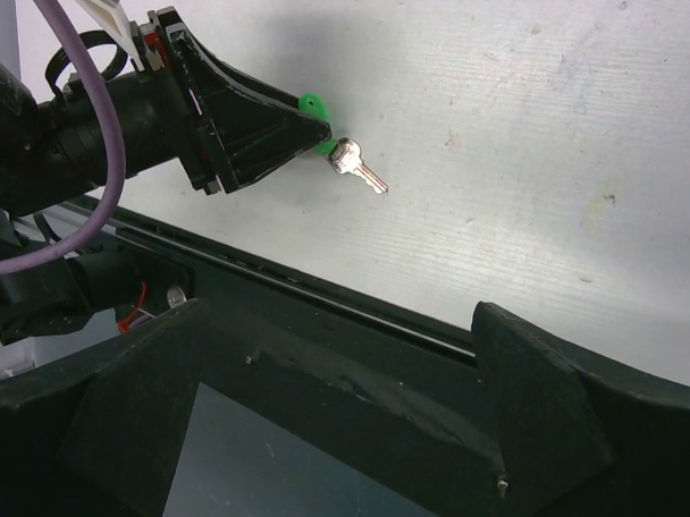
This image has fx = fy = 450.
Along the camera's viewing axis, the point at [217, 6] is 37.8 cm out.
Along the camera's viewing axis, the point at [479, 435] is 31.8 cm out.
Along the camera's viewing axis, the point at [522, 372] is 10.8 cm out.
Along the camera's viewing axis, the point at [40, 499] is 6.8 cm out.
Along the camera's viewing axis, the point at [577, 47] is 24.4 cm out.
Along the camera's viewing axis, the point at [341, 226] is 35.1 cm out.
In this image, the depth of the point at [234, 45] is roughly 37.5 cm.
